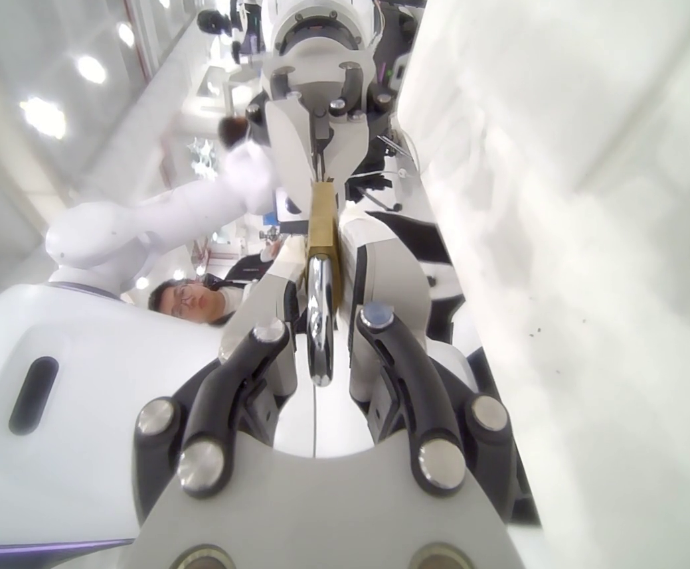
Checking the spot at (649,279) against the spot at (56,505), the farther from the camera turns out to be the spot at (56,505).
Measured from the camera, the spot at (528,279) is 240 millimeters away.
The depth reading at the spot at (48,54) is 2724 millimeters.
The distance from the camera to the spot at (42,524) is 257 millimeters.
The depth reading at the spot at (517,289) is 253 millimeters.
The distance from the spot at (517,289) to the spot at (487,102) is 173 millimeters.
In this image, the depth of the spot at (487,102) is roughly 279 millimeters.
